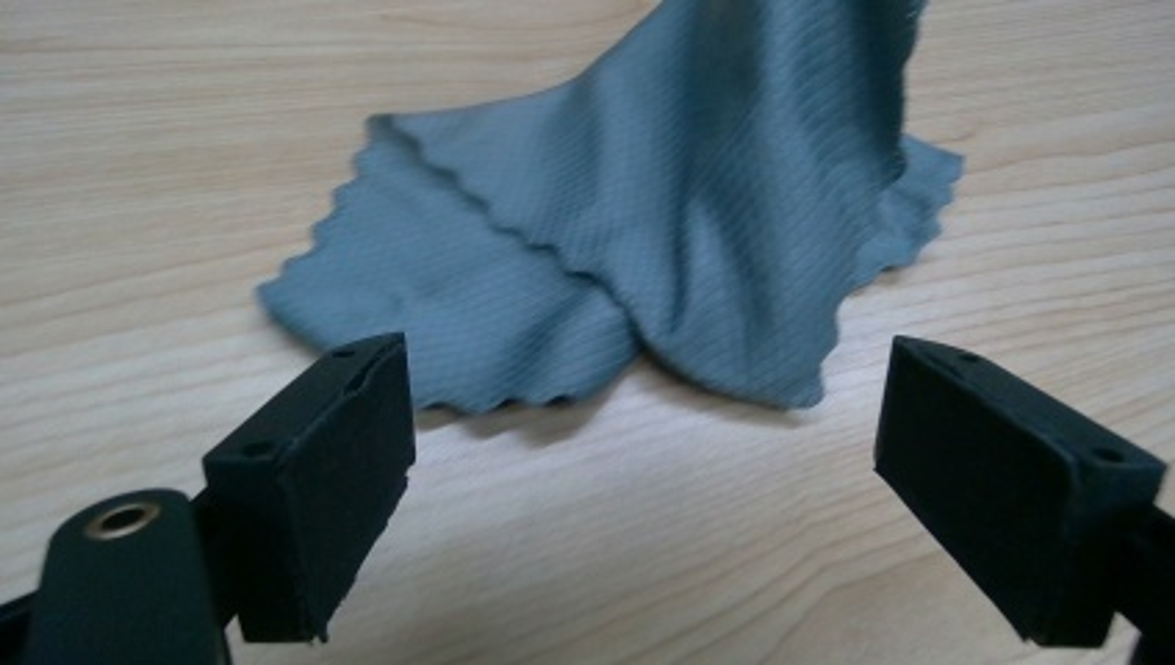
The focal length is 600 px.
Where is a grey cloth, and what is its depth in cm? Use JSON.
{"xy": [658, 209], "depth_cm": 16.1}
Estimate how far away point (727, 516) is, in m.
0.129
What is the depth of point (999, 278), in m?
0.174
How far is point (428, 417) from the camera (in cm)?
13.5
